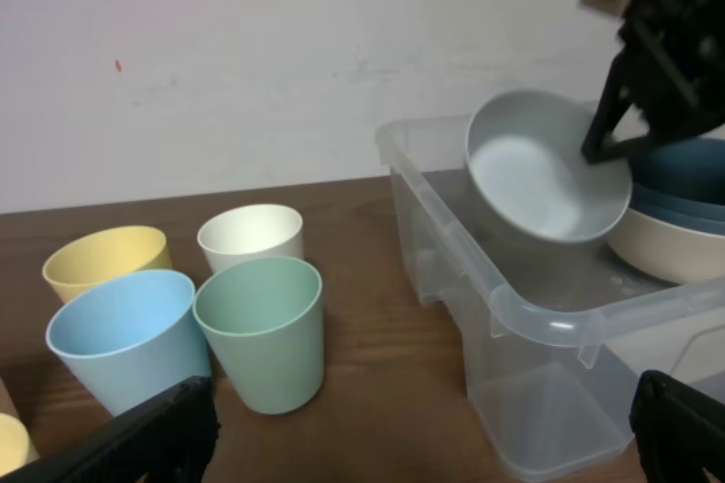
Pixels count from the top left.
1. From the camera's view, does putting your hand on the right side of the light blue cup seen at <141, 307> and pushing move the light blue cup seen at <141, 307> toward the white cup seen at <255, 232>?
no
2. If the pale green cup seen at <258, 301> slid into the light blue cup seen at <141, 307>, which way would the light blue cup seen at <141, 307> get knocked from the camera's view, right or left?
left
3. If the robot exchanged the positions of the yellow cup seen at <121, 250> and the pale green cup seen at <258, 301>, would the pale green cup seen at <258, 301> appear on the right or left of the yellow cup seen at <121, 250>?
left
